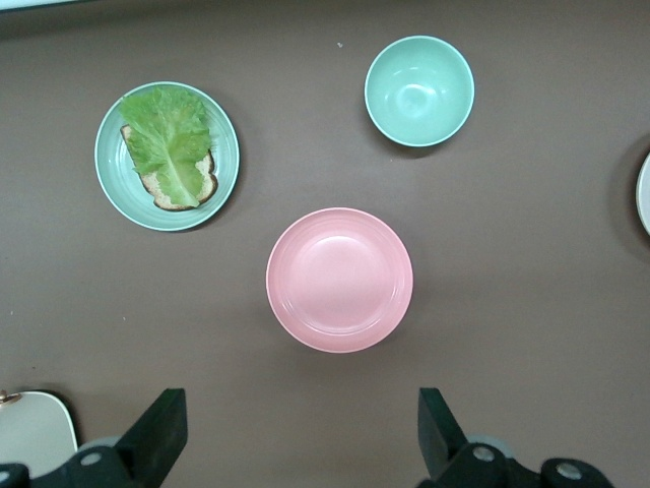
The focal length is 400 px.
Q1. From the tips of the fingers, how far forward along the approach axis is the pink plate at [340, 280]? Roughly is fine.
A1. 389 mm

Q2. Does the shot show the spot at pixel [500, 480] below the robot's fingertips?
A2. yes

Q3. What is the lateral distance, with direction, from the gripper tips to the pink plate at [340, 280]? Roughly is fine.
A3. right by 27 mm

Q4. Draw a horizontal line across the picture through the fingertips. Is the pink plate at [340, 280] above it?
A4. yes

